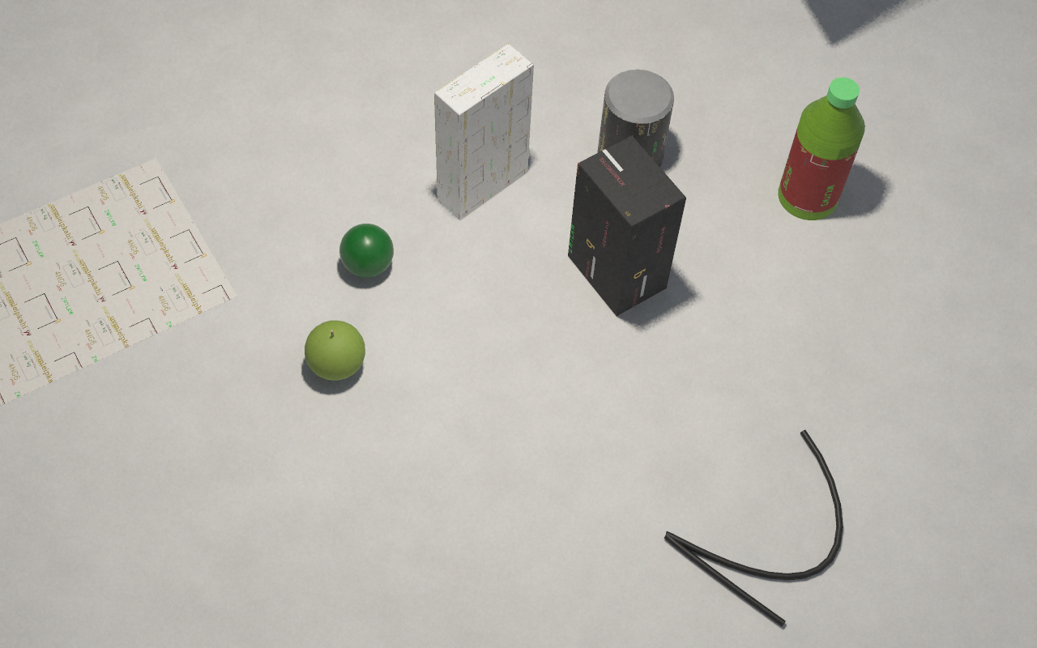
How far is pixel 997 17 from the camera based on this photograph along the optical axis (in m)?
1.742

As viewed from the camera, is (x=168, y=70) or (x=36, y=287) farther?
(x=168, y=70)

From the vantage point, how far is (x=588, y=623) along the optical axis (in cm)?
133.1

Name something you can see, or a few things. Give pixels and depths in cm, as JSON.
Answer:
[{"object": "ball", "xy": [366, 250], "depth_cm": 147.6}, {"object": "box", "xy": [625, 224], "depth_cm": 137.5}]

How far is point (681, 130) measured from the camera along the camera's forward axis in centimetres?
163.6

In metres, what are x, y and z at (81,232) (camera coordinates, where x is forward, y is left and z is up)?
(1.539, 0.470, 0.098)

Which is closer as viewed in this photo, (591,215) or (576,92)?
(591,215)

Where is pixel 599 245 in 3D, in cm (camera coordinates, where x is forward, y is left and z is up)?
(145.1, -8.2, 8.0)

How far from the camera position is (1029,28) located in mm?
1734

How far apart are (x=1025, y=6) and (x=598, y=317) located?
70.4 cm

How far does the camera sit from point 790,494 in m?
1.405

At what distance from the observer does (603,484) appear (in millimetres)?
1404

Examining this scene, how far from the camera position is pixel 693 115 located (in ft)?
5.409

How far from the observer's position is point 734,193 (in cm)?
159.3

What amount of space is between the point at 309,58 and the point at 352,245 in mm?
310

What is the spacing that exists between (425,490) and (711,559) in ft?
0.928

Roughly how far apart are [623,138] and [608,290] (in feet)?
0.559

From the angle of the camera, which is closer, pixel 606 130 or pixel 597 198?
pixel 597 198
